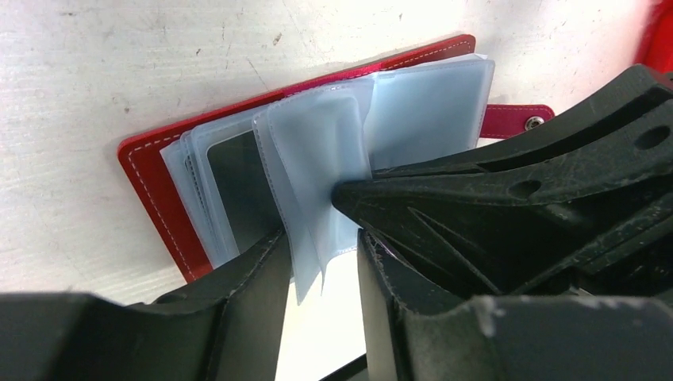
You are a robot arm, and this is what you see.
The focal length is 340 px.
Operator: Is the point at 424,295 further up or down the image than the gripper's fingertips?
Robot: down
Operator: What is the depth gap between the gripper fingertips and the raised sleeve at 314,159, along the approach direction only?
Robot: 1.8 cm
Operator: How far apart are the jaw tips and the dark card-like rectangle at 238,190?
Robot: 4.1 cm
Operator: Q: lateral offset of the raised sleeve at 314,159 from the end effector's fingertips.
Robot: left by 0.3 cm
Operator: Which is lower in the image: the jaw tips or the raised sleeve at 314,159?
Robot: the jaw tips
